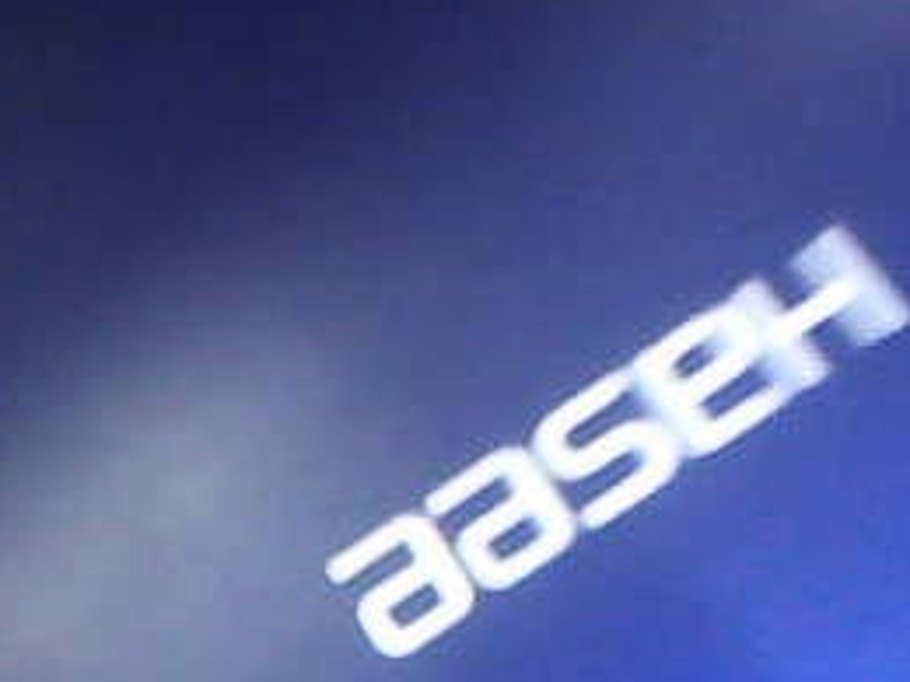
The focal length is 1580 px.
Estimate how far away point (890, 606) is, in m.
0.162
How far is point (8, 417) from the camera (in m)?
0.172
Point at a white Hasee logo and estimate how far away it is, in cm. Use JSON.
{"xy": [743, 358], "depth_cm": 16.4}
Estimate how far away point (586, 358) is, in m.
0.166
